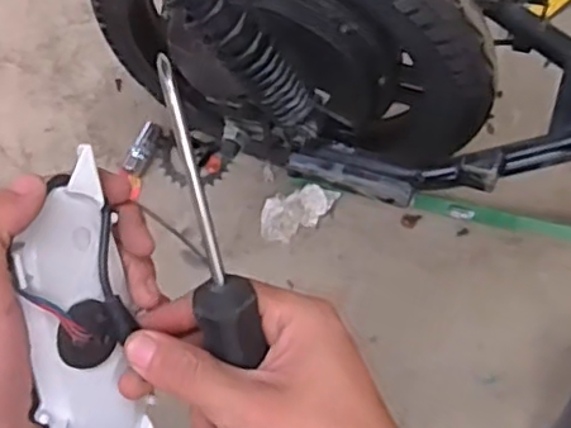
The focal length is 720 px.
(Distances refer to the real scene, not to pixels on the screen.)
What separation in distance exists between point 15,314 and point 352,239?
2.028 ft

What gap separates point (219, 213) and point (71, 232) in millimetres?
569

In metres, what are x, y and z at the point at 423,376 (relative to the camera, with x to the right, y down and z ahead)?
(0.150, 0.178, 0.839)

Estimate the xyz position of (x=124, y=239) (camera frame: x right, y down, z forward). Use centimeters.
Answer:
(-7.2, 1.2, 31.8)

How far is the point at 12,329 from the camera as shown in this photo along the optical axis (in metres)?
0.272

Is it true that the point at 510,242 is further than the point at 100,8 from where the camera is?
Yes

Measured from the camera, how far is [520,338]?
85.2 cm

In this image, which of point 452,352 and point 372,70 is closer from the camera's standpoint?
point 372,70

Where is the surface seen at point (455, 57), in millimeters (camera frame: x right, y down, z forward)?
(131, -122, 572)

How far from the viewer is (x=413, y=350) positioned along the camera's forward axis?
0.846 meters

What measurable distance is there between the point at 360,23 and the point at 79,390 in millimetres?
400

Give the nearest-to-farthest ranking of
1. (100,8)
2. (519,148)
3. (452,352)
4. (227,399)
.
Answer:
(227,399) → (519,148) → (100,8) → (452,352)

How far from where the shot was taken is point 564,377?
839 millimetres

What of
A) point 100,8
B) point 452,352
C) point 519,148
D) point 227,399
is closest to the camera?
point 227,399

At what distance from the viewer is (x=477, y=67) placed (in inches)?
22.96

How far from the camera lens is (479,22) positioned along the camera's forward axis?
1.867ft

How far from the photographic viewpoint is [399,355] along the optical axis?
84.7cm

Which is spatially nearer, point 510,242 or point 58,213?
point 58,213

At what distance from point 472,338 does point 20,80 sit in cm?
64.0

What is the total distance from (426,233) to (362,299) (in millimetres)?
109

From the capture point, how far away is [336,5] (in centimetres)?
58.8

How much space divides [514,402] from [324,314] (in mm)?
582

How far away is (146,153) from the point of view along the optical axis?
87.0cm
